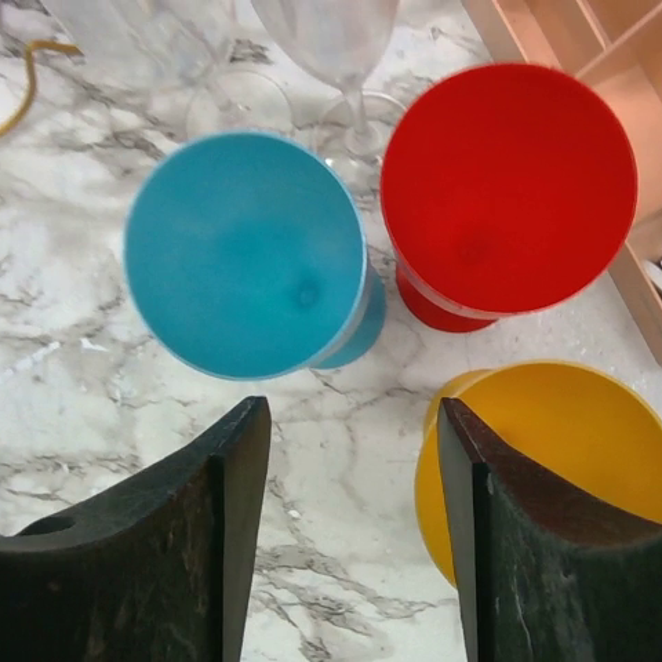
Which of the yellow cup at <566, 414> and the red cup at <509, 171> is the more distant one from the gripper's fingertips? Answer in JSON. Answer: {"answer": "red cup"}
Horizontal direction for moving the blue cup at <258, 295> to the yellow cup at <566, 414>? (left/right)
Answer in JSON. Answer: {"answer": "right"}
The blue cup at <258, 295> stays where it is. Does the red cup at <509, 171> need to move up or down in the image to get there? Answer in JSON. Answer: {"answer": "down"}
